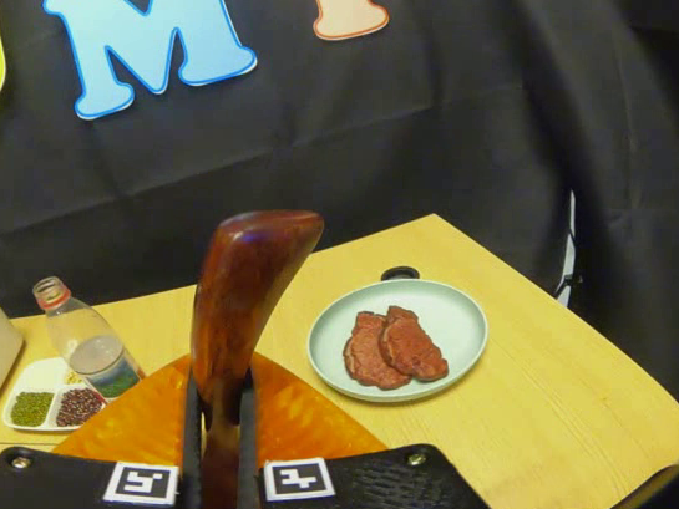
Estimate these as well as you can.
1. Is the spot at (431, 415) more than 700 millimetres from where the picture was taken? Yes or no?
no
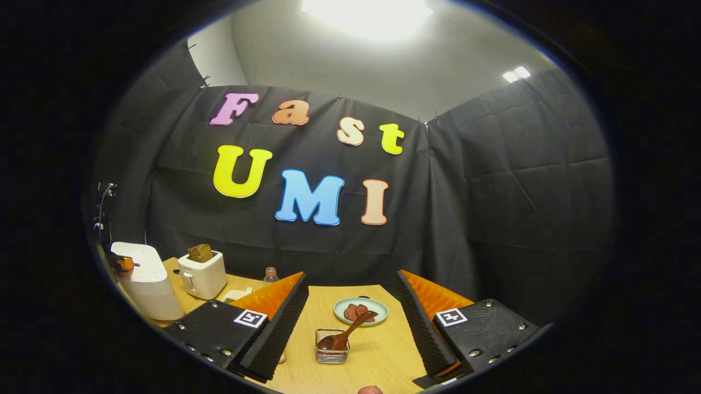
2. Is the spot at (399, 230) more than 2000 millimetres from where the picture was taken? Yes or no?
no
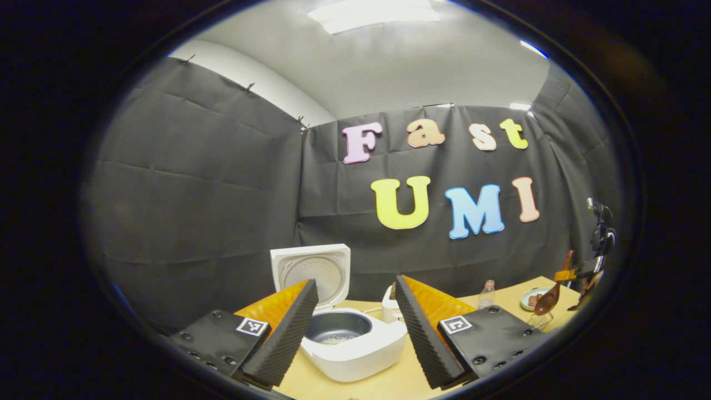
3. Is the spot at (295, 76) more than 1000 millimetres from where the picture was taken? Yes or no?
yes
